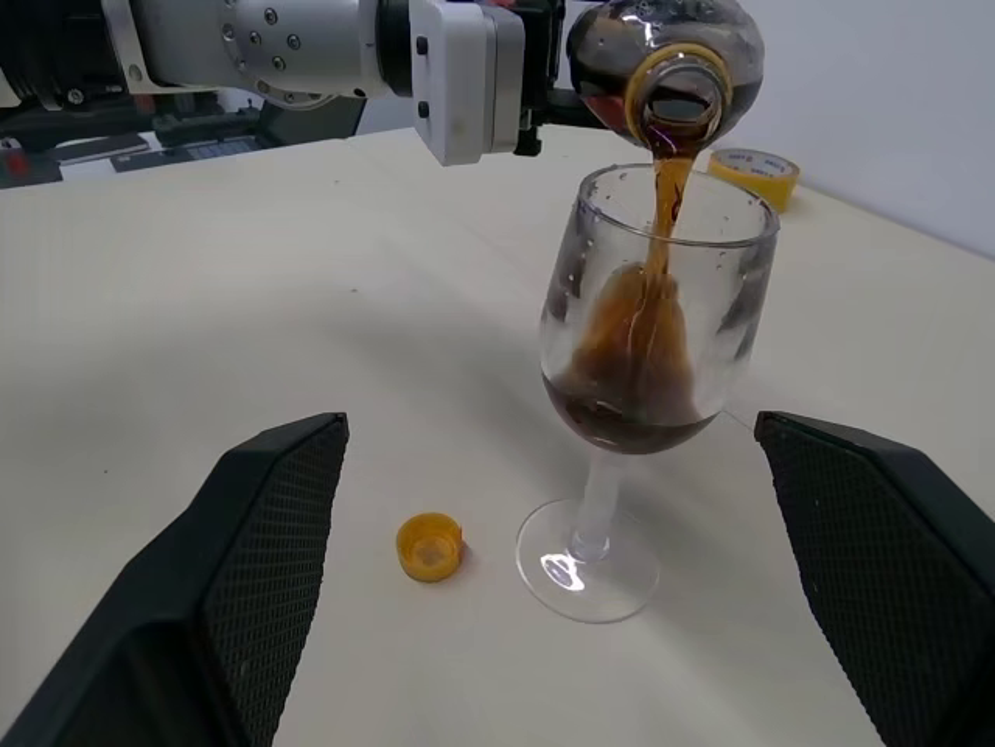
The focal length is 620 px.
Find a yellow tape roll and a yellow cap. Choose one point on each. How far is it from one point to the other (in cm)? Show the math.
Yellow tape roll: at (768, 175), depth ≈ 58.5 cm
Yellow cap: at (429, 537), depth ≈ 29.4 cm
Difference across the image ≈ 40.1 cm
Depth difference = 58.5 − 29.4 = 29.1 cm
Straight-line distance = √(difference across the image² + depth difference²) = √(40.1² + 29.1²) = 49.5 cm
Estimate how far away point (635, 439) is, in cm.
21.9
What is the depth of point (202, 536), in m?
0.06
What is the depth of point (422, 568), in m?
0.28
